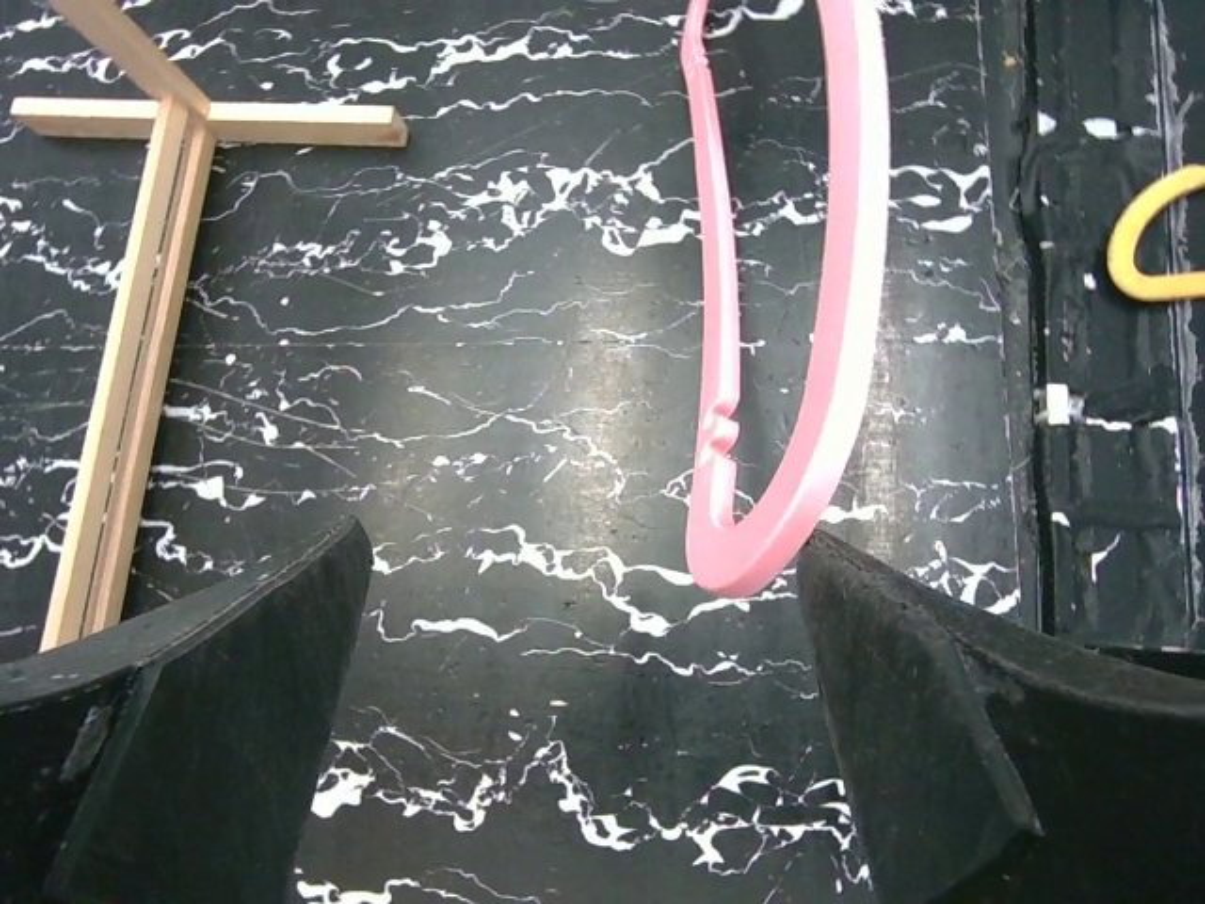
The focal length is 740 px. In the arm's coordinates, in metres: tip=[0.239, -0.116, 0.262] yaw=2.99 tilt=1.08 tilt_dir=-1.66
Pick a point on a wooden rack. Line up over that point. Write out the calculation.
Wooden rack: pixel (181, 123)
Where the gripper would land: (643, 588)
Offset right in the picture ≈ -0.276 m
Offset up in the picture ≈ 0.279 m
Picture right, in the arm's axes = (cos(yaw), sin(yaw)) = (cos(2.99), sin(2.99)) = (-0.989, 0.151)
Picture up, in the arm's axes = (-sin(yaw), cos(yaw)) = (-0.151, -0.989)
Move = offset right × picture right + offset up × picture up = -0.276 × (-0.989, 0.151) + 0.279 × (-0.151, -0.989) = (0.231, -0.318) m
New position = tip + move = (0.239, -0.116) + (0.231, -0.318) = (0.470, -0.434) m
Length of the move = √(0.231² + (-0.318)²) = 0.393 m
Lined up before moving (within 0.02 m)? 0.393 ≥ 0.02, so no
